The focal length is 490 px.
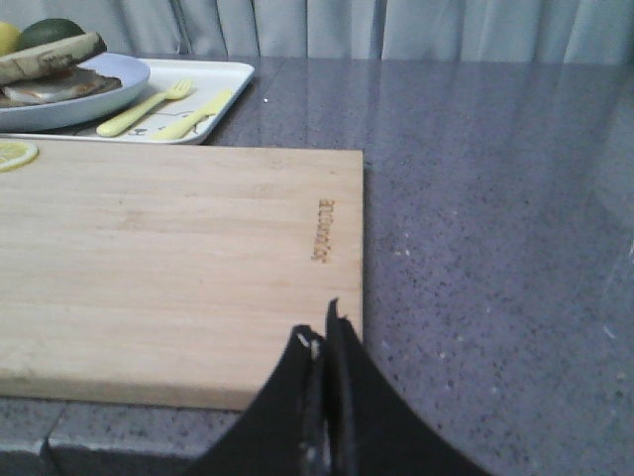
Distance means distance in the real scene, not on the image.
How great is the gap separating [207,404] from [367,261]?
0.425ft

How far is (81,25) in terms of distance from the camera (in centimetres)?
73.7

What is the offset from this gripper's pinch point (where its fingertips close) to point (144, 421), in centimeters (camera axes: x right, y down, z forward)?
(-7.2, 4.7, 8.2)

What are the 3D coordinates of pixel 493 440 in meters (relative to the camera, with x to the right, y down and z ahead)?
(0.071, 0.084, 0.193)

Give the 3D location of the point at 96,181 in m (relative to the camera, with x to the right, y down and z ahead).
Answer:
(-0.152, -0.031, 0.344)

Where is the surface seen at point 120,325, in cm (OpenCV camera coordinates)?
(-8.8, 4.5, 22.4)

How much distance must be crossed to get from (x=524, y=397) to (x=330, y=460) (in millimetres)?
137

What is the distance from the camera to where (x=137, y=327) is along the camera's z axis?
223 millimetres

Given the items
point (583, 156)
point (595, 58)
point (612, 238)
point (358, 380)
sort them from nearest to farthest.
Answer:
point (358, 380)
point (612, 238)
point (583, 156)
point (595, 58)

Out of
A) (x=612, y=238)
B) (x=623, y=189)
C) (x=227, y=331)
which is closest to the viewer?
(x=227, y=331)

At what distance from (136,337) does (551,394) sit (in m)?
0.183

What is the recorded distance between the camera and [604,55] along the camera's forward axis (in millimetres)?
688

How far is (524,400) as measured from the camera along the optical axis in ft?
0.689

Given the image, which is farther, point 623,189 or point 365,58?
point 365,58

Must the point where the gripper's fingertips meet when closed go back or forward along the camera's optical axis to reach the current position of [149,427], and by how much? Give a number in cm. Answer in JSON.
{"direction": "forward", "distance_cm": 7.9}

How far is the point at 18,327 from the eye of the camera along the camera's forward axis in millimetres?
223

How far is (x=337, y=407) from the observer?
0.276 ft

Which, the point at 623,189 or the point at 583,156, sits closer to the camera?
the point at 623,189

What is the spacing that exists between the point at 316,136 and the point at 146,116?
6.93 inches

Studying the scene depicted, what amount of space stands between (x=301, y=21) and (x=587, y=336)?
591 mm

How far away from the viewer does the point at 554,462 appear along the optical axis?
18.6 centimetres

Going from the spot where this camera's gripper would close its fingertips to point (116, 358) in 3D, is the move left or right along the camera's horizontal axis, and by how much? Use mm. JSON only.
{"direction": "left", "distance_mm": 87}

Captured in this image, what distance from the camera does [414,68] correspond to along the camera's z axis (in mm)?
673

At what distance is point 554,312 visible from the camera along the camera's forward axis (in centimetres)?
25.6

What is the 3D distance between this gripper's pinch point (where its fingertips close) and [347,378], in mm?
30

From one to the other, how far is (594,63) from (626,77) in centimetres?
6.7

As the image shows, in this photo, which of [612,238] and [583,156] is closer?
[612,238]
